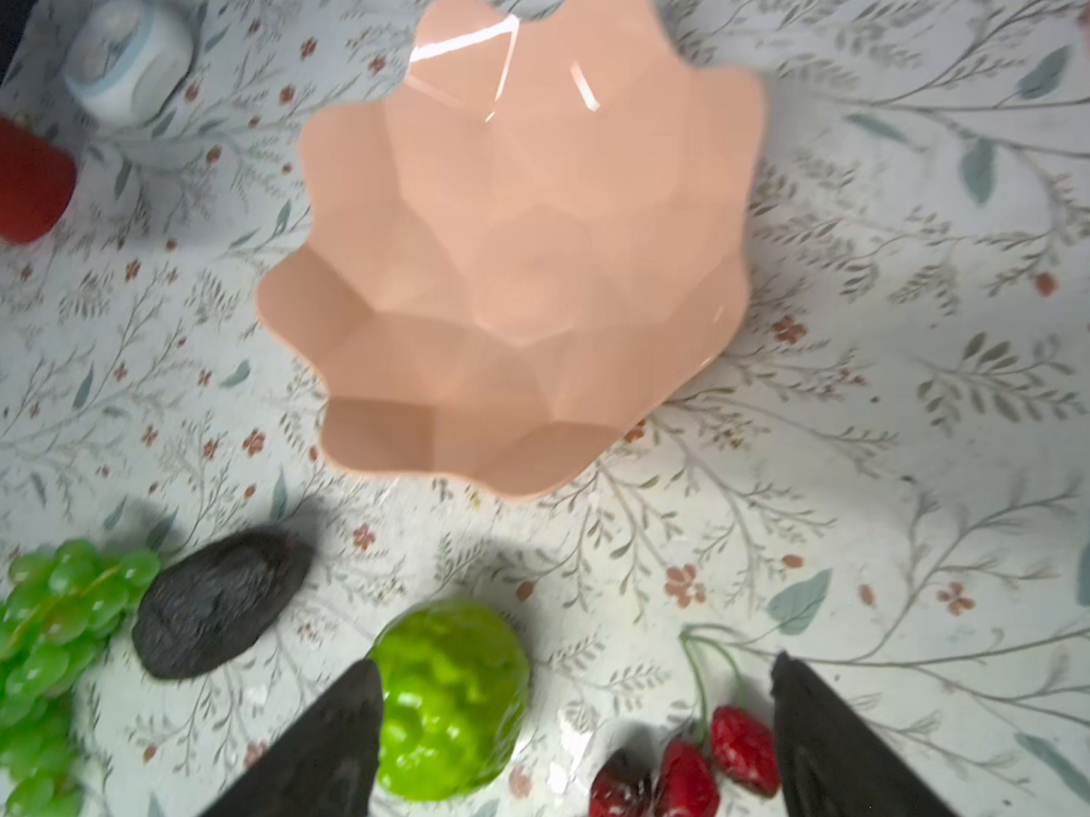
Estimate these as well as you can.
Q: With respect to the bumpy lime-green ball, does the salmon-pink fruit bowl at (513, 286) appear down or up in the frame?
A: up
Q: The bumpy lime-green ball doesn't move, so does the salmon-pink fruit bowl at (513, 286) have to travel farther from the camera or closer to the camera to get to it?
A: closer
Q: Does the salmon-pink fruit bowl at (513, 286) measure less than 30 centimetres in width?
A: Yep
